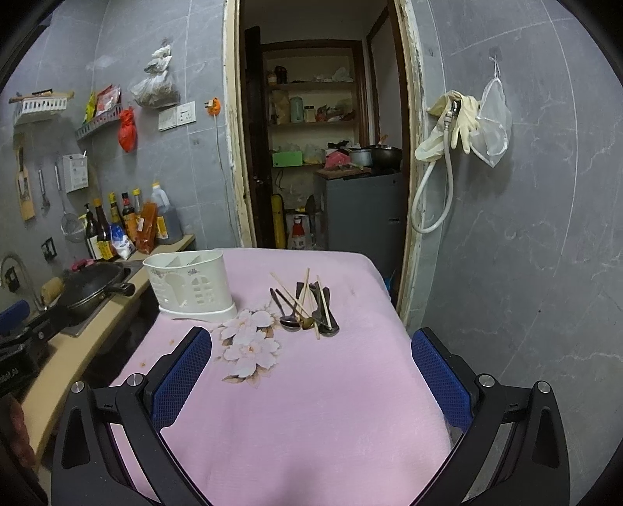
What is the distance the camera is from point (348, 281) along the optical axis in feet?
1.780

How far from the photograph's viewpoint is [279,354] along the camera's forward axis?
35.9cm

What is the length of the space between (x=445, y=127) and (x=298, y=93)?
1.668m

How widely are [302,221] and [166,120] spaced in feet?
4.526

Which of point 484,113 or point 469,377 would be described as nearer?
point 469,377

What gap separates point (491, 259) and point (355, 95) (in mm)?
1856

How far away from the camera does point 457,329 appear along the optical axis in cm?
81.2

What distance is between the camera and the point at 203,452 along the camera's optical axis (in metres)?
0.195

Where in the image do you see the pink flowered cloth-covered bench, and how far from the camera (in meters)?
(312, 389), 0.292 meters

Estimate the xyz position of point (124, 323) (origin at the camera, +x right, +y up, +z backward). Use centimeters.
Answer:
(-50.8, -17.4, -49.4)

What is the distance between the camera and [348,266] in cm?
60.7

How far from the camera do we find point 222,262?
0.411 meters

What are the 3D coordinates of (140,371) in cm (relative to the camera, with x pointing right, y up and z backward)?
(-28.8, -19.0, -30.0)

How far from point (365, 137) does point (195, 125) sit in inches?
60.27

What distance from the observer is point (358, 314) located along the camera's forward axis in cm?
43.1

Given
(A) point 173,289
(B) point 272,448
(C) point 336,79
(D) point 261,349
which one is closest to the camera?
(B) point 272,448

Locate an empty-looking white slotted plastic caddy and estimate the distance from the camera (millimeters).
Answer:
(190, 286), 400 millimeters

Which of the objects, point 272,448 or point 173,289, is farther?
point 173,289

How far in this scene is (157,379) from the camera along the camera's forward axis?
0.205ft
